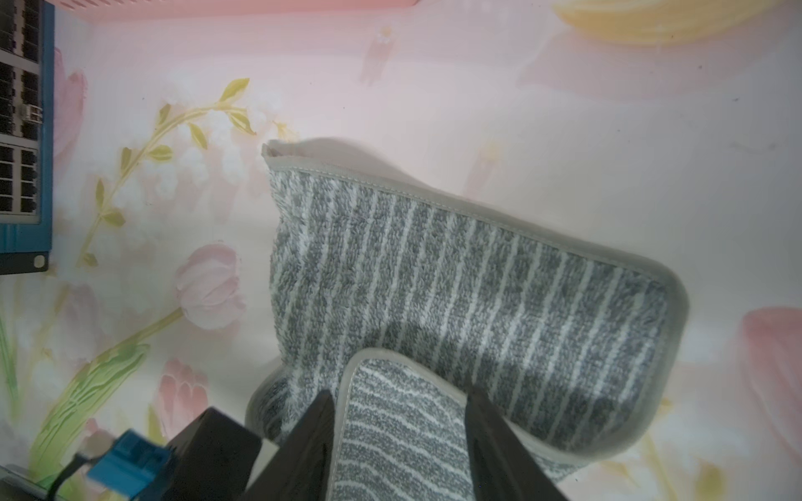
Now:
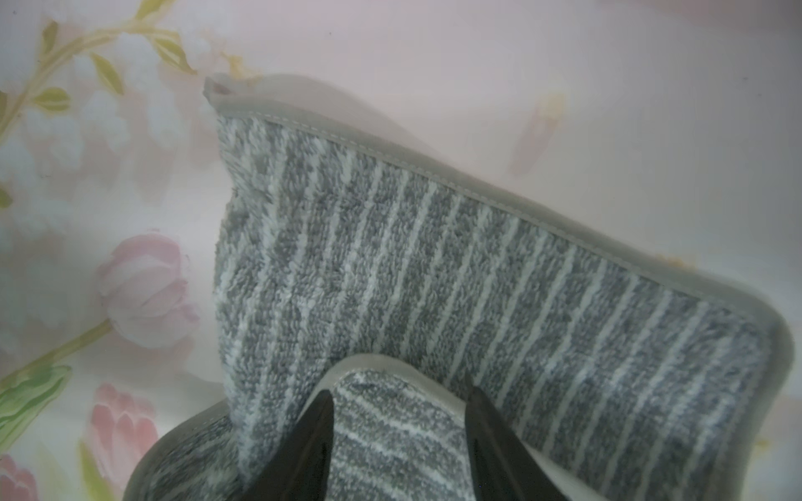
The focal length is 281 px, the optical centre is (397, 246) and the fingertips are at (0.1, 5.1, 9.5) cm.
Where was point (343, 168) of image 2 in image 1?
[351, 198]
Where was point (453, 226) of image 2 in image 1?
[430, 230]
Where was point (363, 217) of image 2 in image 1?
[367, 230]
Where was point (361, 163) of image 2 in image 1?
[363, 193]
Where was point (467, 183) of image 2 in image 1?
[437, 199]
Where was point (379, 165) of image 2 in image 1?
[375, 193]
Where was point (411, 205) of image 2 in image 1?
[400, 218]
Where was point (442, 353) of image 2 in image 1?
[431, 326]
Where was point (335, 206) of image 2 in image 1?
[346, 223]
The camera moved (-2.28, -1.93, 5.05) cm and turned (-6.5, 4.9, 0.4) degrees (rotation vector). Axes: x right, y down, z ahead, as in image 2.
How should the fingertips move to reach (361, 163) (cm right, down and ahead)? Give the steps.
In image 1: (363, 193)
Lens distortion: small
Without the rotation = (363, 193) rotated by (6.5, -4.9, -0.4) degrees = (336, 158)
Disparity in x = 336 - 361 = -25 px
Pixels from centre = 336 - 397 = -61 px
Depth = (focal length * move right - pixels from centre * move ahead) / disparity = (281 * (-2.28) - (-61) * 5.05) / (-25) = (-640.68 - (-308.05)) / (-25) = -332.63 / (-25) = 13.3 cm
Right of the camera ≈ -1.7 cm
Down from the camera ≈ -3.7 cm
Offset = (right, down, depth) - fingertips = (-1.7, -3.7, 13.3) - (0.1, 5.1, 9.5) = (-1.8, -8.8, 3.8) cm
Between the fingers? no
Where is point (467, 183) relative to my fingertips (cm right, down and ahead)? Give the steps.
In image 1: (437, 199)
Lens distortion: small
Without the rotation = (437, 199) rotated by (6.5, -4.9, -0.4) degrees = (413, 166)
Disparity in x = 413 - 467 = -54 px
Pixels from centre = 413 - 397 = 16 px
Depth = (focal length * move right - pixels from centre * move ahead) / disparity = (281 * (-2.28) - 16 * 5.05) / (-54) = (-640.68 - 80.8) / (-54) = -721.48 / (-54) = 13.4 cm
Right of the camera ≈ 3.4 cm
Down from the camera ≈ -2.8 cm
Offset = (right, down, depth) - fingertips = (3.4, -2.8, 13.4) - (0.1, 5.1, 9.5) = (3.3, -7.9, 3.9) cm
Between the fingers? no
